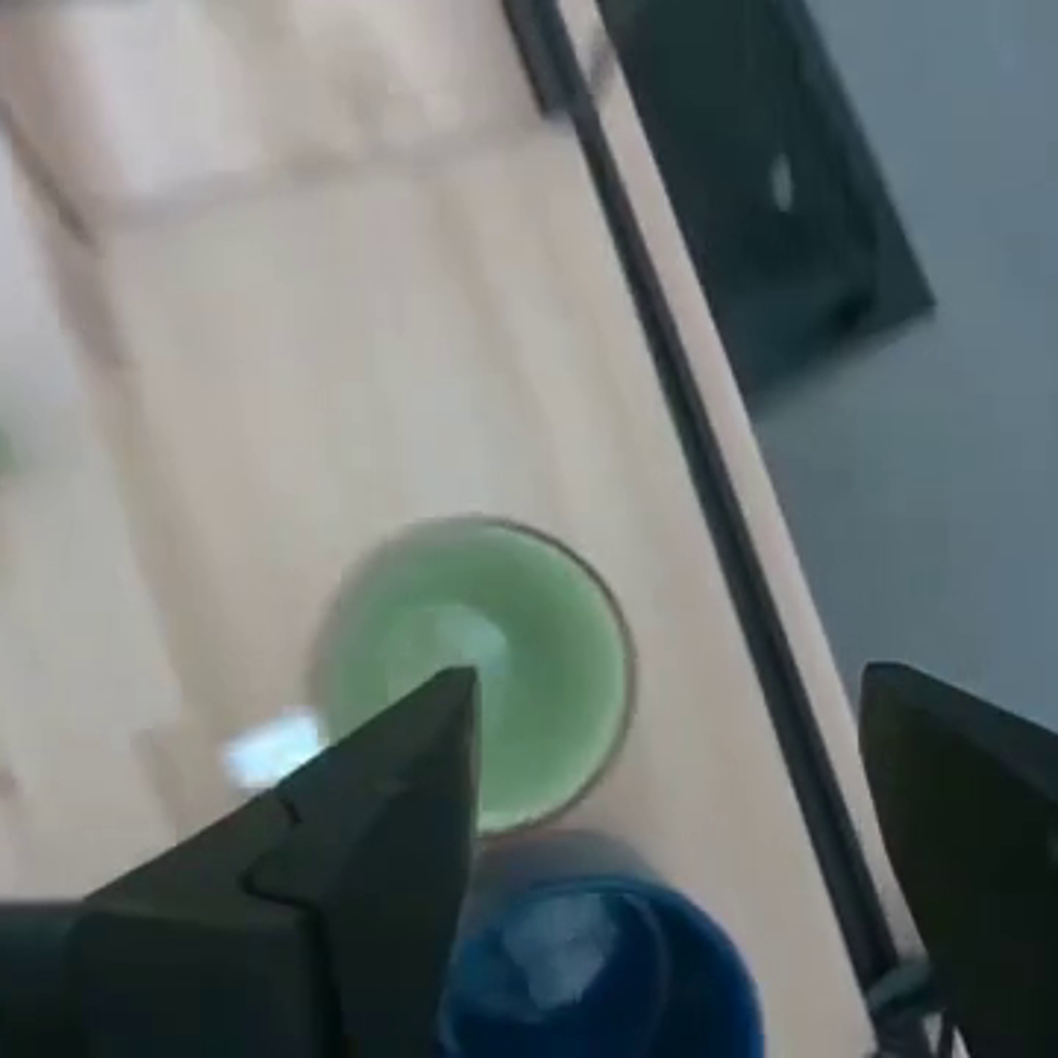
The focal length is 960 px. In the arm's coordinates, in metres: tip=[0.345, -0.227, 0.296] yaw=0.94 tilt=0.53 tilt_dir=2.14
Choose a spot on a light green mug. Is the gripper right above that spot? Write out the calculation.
Light green mug: pixel (474, 592)
Going straight down, the gripper lands at: (453, 667)
Offset right in the image ≈ -0.005 m (measured parallel to the ground, though from here the point appears right of the landing spot)
Offset up in the image ≈ 0.022 m
Image right, in the arm's axes = (cos(yaw), sin(yaw)) = (cos(0.94), sin(0.94)) = (0.590, 0.808)
Image up, in the arm's axes = (-sin(yaw), cos(yaw)) = (-0.808, 0.590)
Move = offset right · image right + offset up · image up = -0.005 · (0.590, 0.808) + 0.022 · (-0.808, 0.590) = (-0.021, 0.009) m
Goal = tip + move = (0.345, -0.227) + (-0.021, 0.009) = (0.324, -0.218) m
Distance to move = √((-0.021)² + 0.009²) = 0.023 m
Lined up (within 0.02 m)? 0.023 ≥ 0.02, so no
